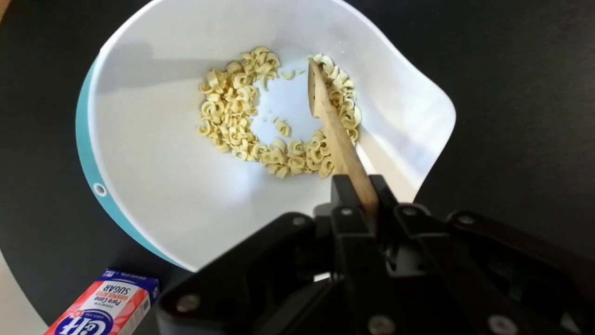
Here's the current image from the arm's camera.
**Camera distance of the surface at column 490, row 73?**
~38.1 centimetres.

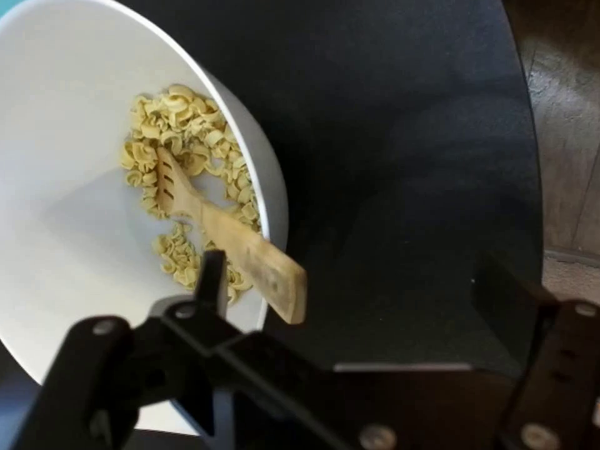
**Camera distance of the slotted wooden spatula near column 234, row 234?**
~25.5 centimetres.

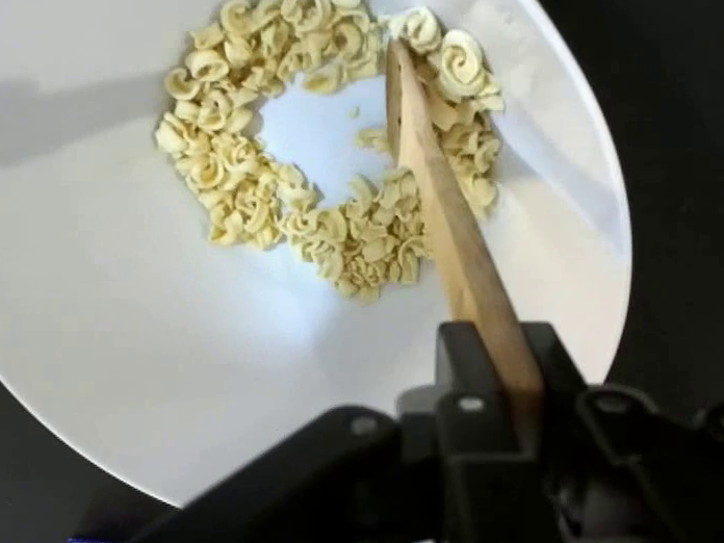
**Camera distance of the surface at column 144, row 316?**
~43.4 centimetres.

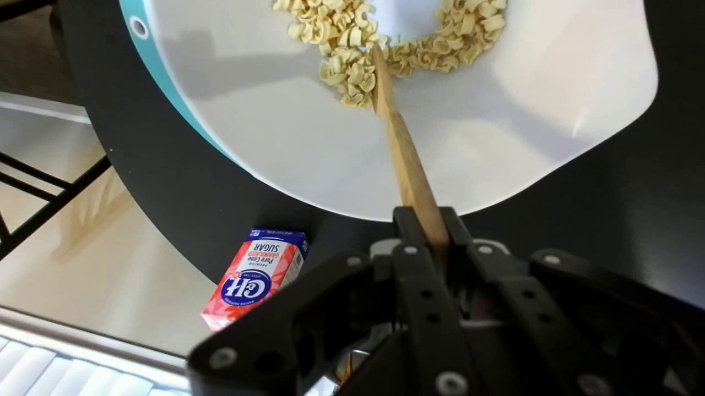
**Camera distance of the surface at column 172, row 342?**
~101.1 centimetres.

